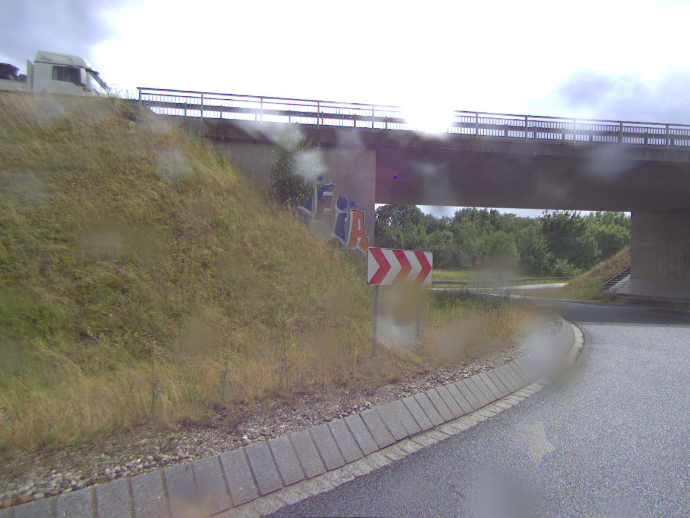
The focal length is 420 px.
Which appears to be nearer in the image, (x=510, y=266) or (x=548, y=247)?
(x=510, y=266)

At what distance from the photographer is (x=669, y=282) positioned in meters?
26.3

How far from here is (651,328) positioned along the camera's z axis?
10.9 m

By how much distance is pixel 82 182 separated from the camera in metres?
9.69

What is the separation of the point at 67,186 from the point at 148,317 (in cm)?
489

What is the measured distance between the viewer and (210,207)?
10.3 meters

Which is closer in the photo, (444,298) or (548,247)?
(444,298)

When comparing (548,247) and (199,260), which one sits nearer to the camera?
(199,260)

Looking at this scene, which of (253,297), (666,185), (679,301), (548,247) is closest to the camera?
(253,297)

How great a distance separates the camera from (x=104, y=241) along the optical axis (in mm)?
7794

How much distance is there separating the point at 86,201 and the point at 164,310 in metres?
3.65

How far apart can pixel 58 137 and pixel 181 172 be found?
3409 mm

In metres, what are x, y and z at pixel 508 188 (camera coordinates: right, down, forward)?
(8.08, -3.36, 21.13)

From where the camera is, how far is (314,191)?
54.0 ft

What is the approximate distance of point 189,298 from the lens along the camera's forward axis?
7.20 meters

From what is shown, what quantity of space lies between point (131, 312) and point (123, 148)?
6533 millimetres

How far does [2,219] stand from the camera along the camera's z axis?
793 cm

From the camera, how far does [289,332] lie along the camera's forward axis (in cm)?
742

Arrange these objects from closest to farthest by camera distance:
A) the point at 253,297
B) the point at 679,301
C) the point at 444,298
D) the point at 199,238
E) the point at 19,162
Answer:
the point at 253,297 → the point at 199,238 → the point at 19,162 → the point at 444,298 → the point at 679,301

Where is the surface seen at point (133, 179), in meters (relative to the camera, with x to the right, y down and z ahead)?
(-5.04, -1.83, 10.12)

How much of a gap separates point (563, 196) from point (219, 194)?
1975cm

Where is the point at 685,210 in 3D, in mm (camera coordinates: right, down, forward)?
(20968, -2904, 26309)

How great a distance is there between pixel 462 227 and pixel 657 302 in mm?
45658
